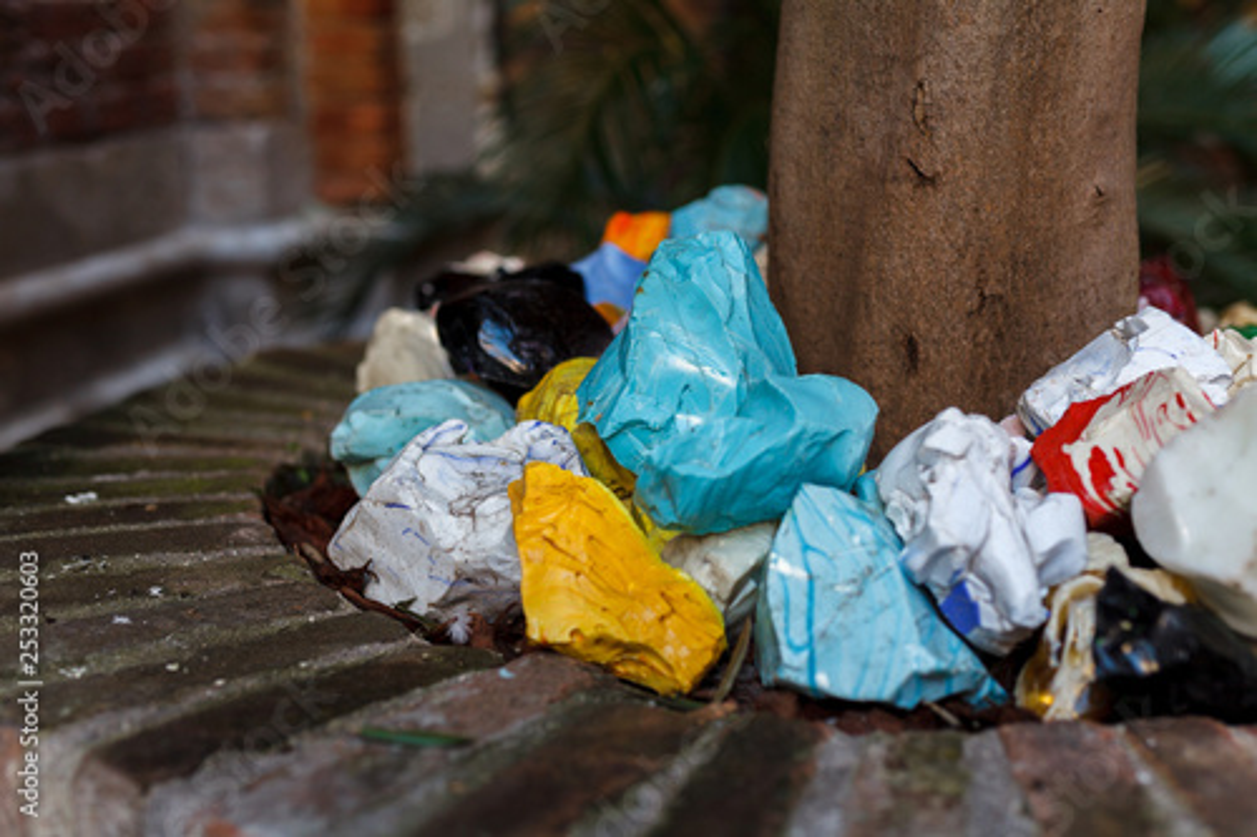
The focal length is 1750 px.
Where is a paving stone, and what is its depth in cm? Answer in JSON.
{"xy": [250, 727], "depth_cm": 84.5}
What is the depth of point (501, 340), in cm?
116.0
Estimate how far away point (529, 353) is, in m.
1.161
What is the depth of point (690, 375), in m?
0.991
